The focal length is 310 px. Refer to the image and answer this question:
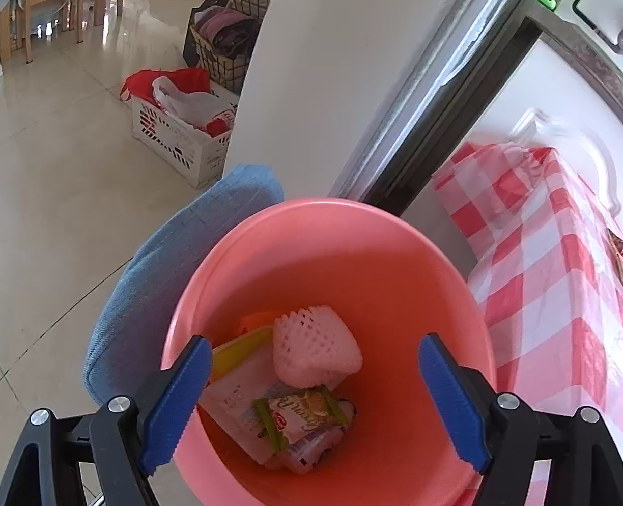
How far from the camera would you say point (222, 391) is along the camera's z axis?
0.264 meters

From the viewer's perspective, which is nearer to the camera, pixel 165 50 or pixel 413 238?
pixel 413 238

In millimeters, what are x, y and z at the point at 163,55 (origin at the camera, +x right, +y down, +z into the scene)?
(-767, -1018, 1244)

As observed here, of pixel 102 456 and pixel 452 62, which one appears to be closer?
pixel 102 456

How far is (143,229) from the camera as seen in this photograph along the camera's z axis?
0.713 m

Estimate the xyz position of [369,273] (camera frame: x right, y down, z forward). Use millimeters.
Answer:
(47, 17, 251)

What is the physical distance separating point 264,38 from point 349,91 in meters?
0.165

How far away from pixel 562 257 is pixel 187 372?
0.291 metres

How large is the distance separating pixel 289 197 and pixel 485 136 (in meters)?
0.383

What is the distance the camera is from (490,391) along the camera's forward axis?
0.240 feet

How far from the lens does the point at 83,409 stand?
1.455 feet

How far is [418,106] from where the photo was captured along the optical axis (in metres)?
0.253

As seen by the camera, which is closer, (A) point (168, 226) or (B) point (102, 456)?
(B) point (102, 456)

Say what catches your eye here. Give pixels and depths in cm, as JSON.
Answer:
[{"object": "pink bucket", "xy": [419, 277], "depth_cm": 23.6}]

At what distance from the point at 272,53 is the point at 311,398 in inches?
16.02

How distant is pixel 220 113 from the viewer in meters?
0.847

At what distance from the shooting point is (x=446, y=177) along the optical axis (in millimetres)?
549

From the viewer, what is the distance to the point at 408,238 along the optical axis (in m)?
0.225
